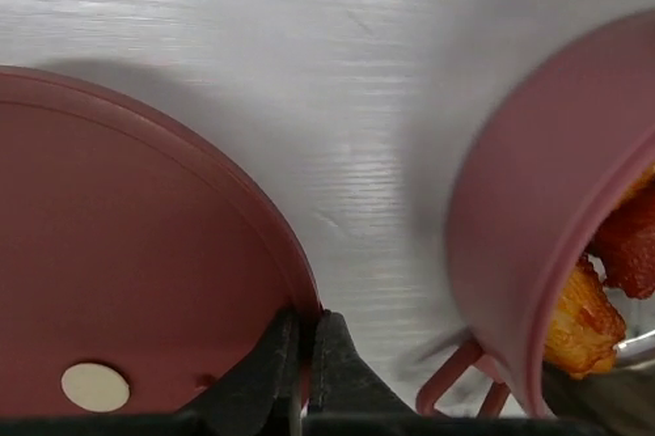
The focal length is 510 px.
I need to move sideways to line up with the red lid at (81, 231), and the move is 5.8 centimetres left.
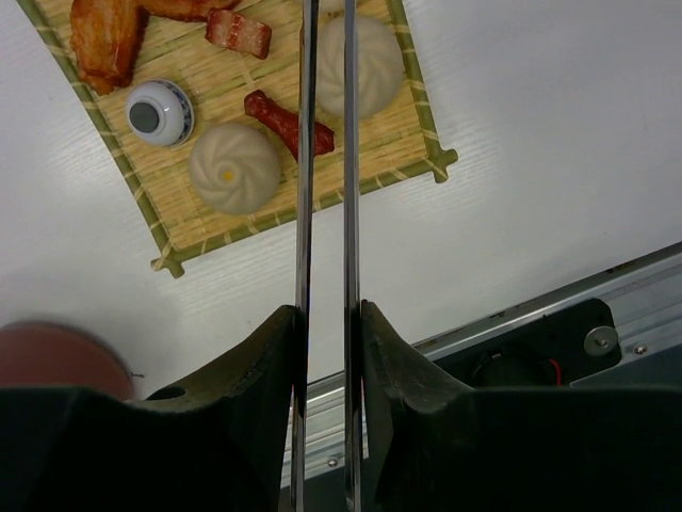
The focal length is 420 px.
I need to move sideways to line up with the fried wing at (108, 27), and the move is 12.7 centimetres left.
